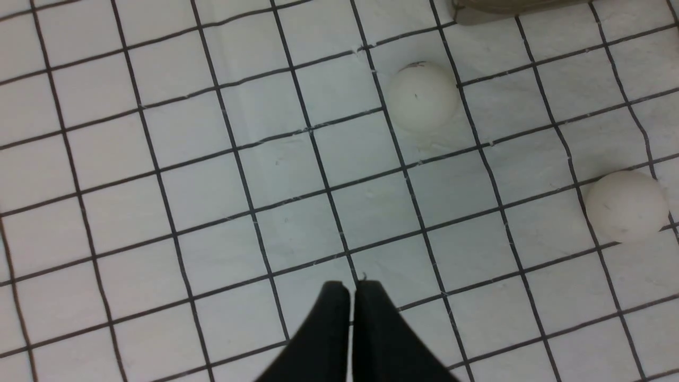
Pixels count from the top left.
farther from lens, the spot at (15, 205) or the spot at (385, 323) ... the spot at (15, 205)
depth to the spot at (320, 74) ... 11.6 in
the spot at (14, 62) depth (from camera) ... 11.5 in
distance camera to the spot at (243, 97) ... 11.5 in
